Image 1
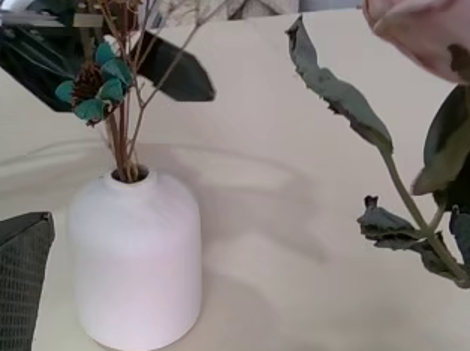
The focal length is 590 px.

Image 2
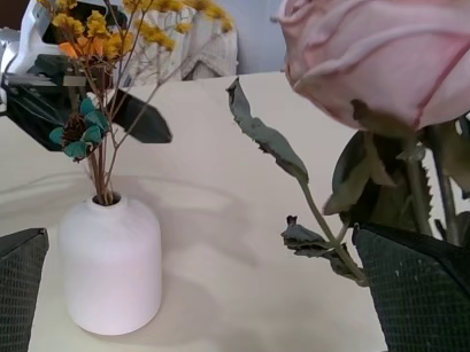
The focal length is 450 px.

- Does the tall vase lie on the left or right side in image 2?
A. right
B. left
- B. left
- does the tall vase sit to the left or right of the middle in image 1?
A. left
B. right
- A. left
